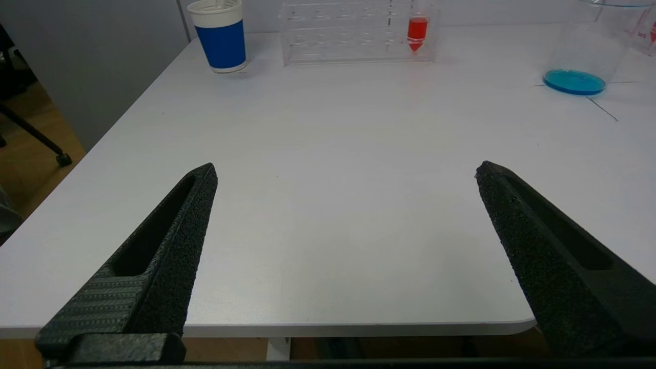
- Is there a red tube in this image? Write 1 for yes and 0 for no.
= 1
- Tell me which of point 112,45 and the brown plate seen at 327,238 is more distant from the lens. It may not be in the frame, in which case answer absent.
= absent
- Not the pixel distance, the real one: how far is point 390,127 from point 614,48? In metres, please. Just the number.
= 0.272
